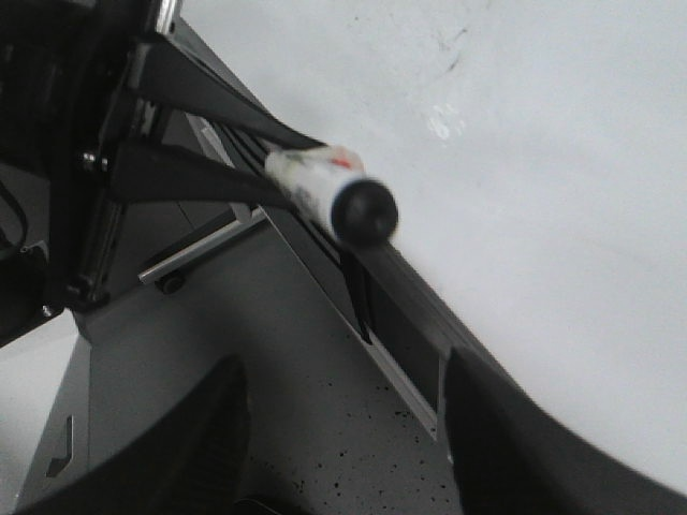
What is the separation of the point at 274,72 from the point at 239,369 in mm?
296

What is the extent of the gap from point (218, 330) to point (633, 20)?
1180 mm

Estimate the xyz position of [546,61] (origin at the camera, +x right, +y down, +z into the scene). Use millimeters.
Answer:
(87, -81, 232)

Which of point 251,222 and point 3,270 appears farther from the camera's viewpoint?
point 251,222

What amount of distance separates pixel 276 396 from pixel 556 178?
40.49 inches

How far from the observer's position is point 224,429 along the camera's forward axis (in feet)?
0.299

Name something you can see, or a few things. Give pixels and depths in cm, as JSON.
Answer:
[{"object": "rail", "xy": [403, 302], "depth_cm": 27.0}]

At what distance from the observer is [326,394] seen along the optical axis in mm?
1128

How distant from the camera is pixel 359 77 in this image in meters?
0.305

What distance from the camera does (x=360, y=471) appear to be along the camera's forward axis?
103.0cm

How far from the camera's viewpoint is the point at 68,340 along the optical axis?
0.402m

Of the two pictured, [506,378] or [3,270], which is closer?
[506,378]

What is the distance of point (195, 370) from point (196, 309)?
0.154 m

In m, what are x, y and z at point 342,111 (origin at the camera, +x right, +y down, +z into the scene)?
(-0.003, -0.081, 0.313)

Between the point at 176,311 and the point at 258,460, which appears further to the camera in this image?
the point at 176,311

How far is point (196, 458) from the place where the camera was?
77 millimetres

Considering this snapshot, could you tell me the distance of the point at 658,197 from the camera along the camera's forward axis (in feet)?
0.658

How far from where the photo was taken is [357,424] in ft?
3.543
